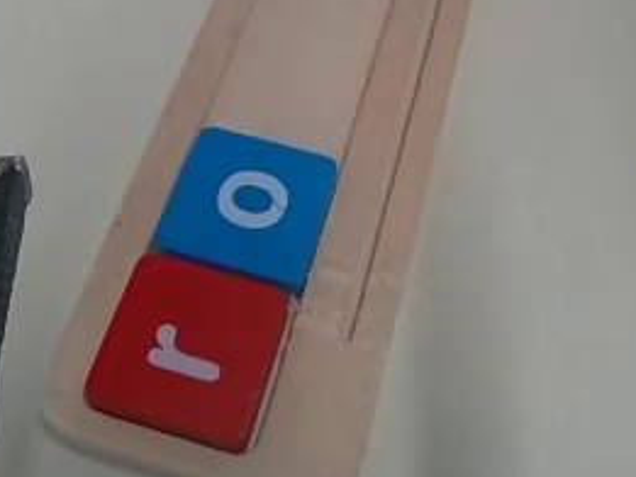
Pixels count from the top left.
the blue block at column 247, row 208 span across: 3 cm
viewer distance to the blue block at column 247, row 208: 17 cm
